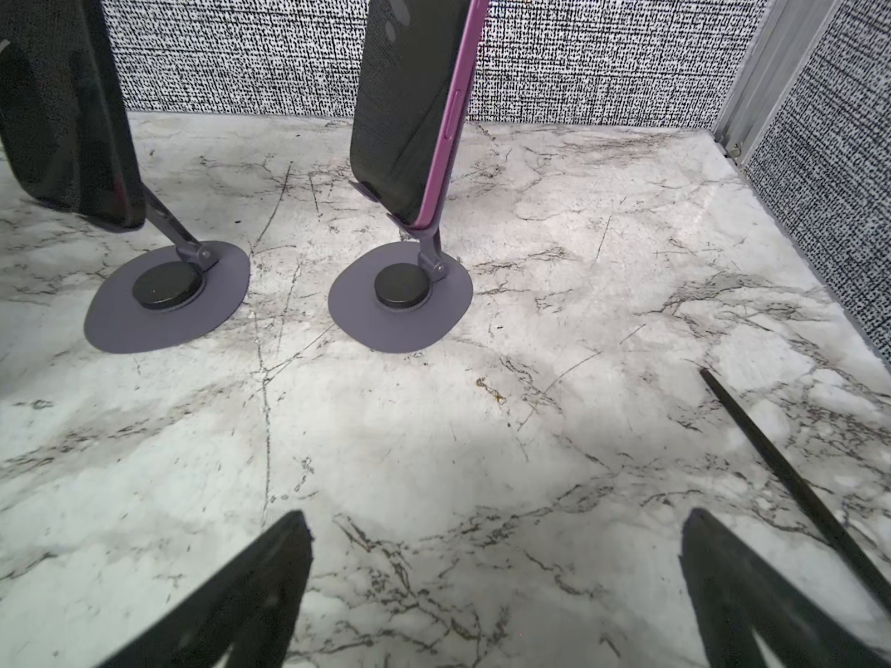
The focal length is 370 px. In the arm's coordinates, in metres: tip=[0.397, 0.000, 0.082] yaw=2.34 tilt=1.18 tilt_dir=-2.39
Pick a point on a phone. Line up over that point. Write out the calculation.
Phone: at (422, 35)
Spot straight below the gripper: (482, 581)
Offset right in the image ≈ -0.029 m
Offset up in the image ≈ 0.153 m
Image right, in the arm's axes = (cos(yaw), sin(yaw)) = (cos(2.34), sin(2.34)) = (-0.696, 0.718)
Image up, in the arm's axes = (-sin(yaw), cos(yaw)) = (-0.718, -0.696)
Move = offset right · image right + offset up · image up = -0.029 · (-0.696, 0.718) + 0.153 · (-0.718, -0.696) = (-0.090, -0.127) m
New position = tip + move = (0.397, 0.000) + (-0.090, -0.127) = (0.307, -0.127) m
Distance to move = √((-0.090)² + (-0.127)²) = 0.156 m
Lined up to begin with (within 0.02 m)? 0.156 ≥ 0.02, so no
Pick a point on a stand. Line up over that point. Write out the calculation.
Stand: at (177, 290)
Spot straight below the gripper: (482, 581)
Offset right in the image ≈ -0.178 m
Offset up in the image ≈ 0.131 m
Image right, in the arm's axes = (cos(yaw), sin(yaw)) = (cos(2.34), sin(2.34)) = (-0.696, 0.718)
Image up, in the arm's axes = (-sin(yaw), cos(yaw)) = (-0.718, -0.696)
Move = offset right · image right + offset up · image up = -0.178 · (-0.696, 0.718) + 0.131 · (-0.718, -0.696) = (0.030, -0.219) m
New position = tip + move = (0.397, 0.000) + (0.030, -0.219) = (0.427, -0.219) m
Distance to move = √(0.030² + (-0.219)²) = 0.221 m
Lined up to begin with (within 0.02 m)? 0.221 ≥ 0.02, so no
